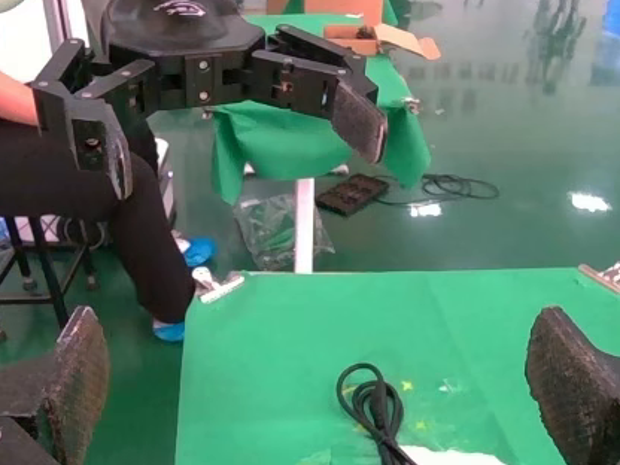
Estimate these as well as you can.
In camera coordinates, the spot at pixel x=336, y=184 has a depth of 2.57 metres.
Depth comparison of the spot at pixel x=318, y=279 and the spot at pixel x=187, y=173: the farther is the spot at pixel x=187, y=173.
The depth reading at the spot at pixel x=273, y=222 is 2.06 metres.
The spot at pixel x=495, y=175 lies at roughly 2.64 metres from the camera.
